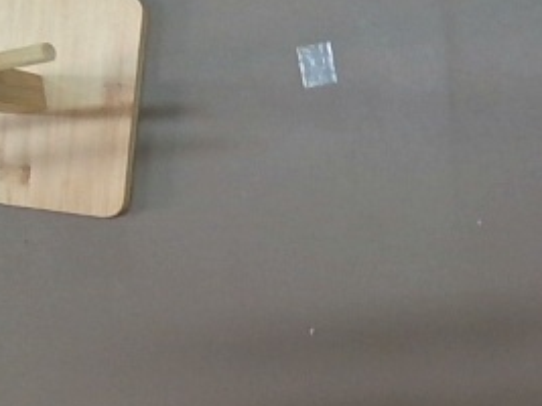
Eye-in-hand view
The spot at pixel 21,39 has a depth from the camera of 23.3 in.
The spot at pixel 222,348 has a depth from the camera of 23.0 in.
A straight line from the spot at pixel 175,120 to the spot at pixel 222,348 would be 6.6 in long.
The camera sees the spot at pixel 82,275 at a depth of 23.7 in.
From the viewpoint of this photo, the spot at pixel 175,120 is 23.0 in away.
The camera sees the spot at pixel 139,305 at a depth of 23.4 in.
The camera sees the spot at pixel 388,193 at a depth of 22.0 in.
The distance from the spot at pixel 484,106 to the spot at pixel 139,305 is 11.4 in.
